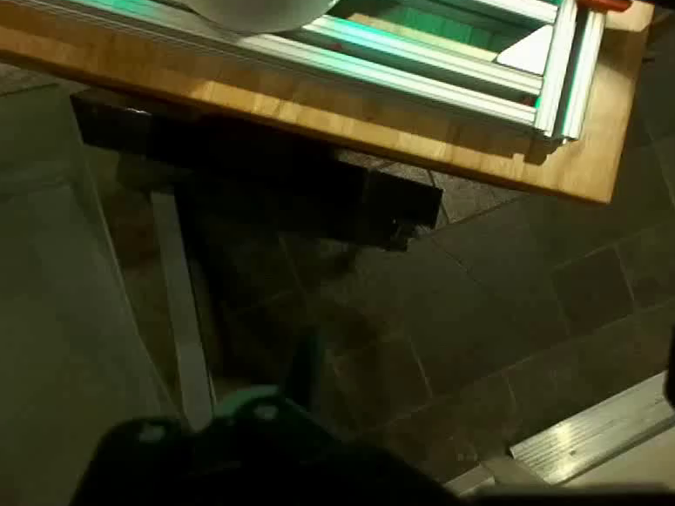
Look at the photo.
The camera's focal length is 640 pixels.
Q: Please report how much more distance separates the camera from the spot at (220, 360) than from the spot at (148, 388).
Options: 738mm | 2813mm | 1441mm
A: 738mm
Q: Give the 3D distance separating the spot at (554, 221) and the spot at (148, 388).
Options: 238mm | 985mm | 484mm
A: 985mm
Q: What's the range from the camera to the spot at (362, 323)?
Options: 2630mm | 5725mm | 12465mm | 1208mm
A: 1208mm
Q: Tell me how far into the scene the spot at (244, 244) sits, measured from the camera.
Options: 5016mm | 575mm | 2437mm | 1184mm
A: 1184mm
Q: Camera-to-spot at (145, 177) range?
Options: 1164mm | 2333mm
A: 1164mm
